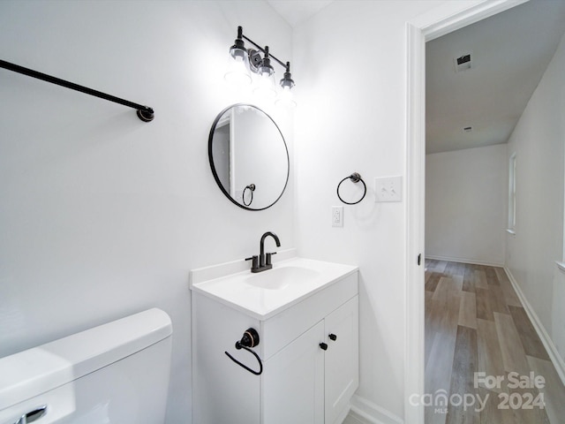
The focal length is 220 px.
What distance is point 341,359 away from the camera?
1.12 m

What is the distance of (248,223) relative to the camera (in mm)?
1296

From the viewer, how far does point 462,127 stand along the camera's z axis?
358 cm

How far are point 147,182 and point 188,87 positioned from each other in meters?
0.49

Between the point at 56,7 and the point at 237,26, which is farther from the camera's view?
the point at 237,26

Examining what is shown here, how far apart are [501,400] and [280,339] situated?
1700mm

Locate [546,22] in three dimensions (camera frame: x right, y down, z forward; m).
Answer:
(1.86, -1.34, 1.56)

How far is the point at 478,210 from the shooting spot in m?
4.64

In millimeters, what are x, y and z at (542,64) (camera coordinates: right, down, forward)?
(2406, -1360, 2047)

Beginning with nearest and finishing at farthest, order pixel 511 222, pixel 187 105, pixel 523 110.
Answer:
pixel 187 105, pixel 523 110, pixel 511 222

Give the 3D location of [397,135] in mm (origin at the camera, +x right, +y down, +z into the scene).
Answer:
(609, -404, 1169)

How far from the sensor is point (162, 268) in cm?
93

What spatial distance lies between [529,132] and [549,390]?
2887mm

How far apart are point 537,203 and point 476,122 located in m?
1.65

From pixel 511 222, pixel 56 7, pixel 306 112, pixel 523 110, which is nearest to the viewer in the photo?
pixel 56 7

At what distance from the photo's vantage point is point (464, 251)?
4.81 metres

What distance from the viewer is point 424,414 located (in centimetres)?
120

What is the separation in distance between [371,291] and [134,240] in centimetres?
120

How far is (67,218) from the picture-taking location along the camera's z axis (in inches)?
28.0

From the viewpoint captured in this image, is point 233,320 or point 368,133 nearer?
point 233,320

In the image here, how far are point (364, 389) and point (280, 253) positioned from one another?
0.91 meters

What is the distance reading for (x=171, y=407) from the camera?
95cm
